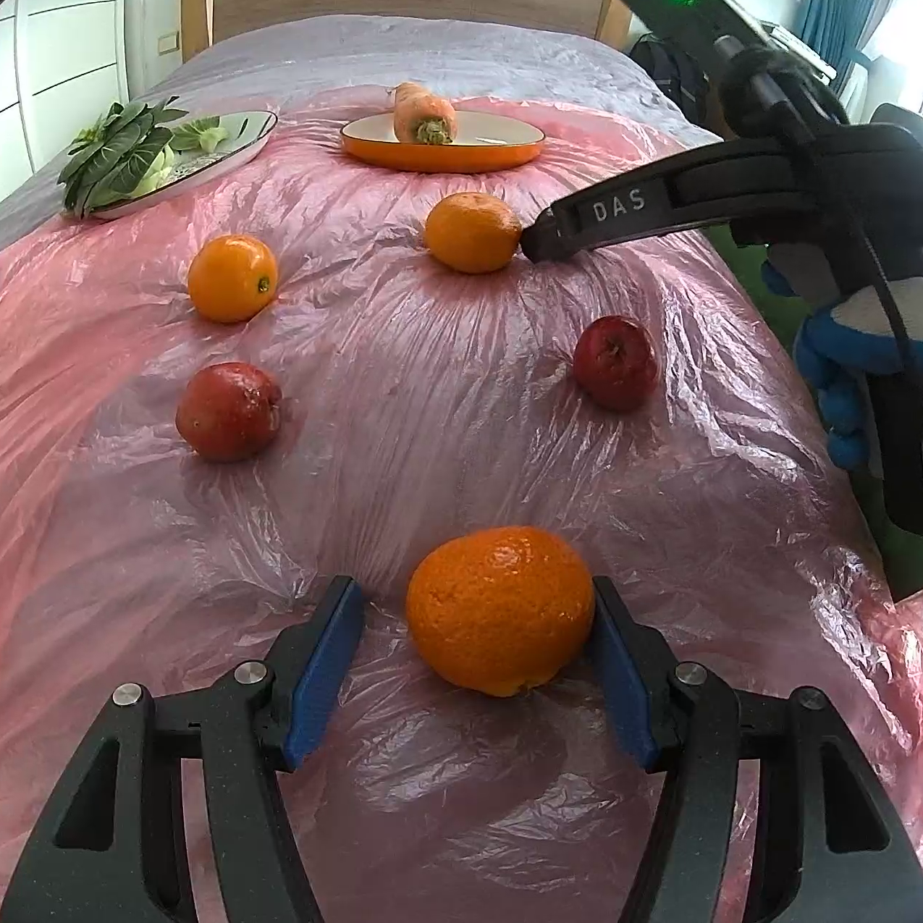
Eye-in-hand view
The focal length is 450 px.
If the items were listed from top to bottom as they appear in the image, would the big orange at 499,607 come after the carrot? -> yes
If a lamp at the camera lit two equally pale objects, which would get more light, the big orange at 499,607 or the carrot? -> the big orange
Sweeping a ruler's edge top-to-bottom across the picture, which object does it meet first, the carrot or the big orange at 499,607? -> the carrot
